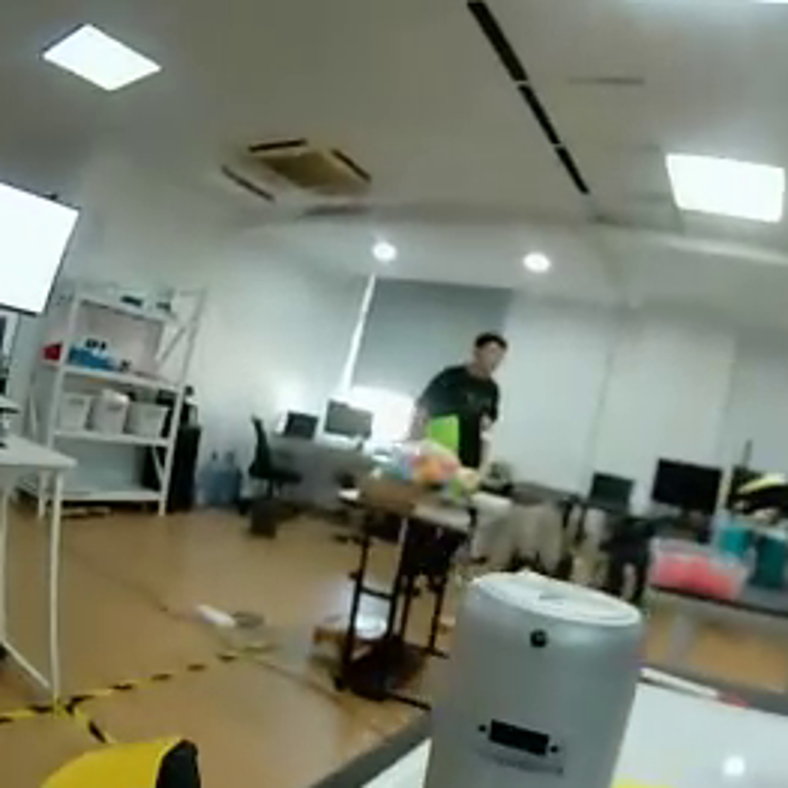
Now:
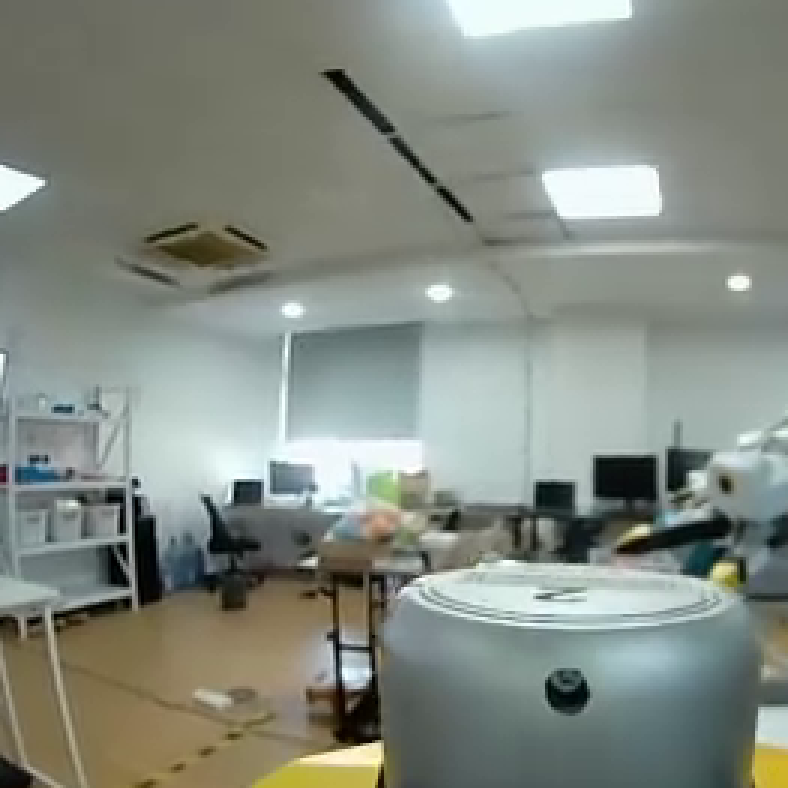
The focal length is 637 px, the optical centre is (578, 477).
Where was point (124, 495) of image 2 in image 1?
[174, 400]
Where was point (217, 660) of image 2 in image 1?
[231, 581]
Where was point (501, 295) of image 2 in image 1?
[598, 276]
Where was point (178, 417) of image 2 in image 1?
[247, 337]
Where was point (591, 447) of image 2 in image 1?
[657, 449]
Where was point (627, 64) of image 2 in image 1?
[777, 55]
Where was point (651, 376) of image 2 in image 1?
[732, 388]
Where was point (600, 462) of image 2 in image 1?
[663, 465]
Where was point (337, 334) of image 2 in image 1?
[423, 286]
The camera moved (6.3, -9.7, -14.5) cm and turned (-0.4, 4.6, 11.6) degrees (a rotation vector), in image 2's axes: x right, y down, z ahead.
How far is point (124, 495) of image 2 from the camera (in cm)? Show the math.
In image 1: (174, 400)
Lens distortion: too large to triangulate
Estimated depth ~ 400.7 cm
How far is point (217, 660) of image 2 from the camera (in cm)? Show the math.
In image 1: (231, 581)
Lens distortion: too large to triangulate
Estimated depth ~ 308.5 cm
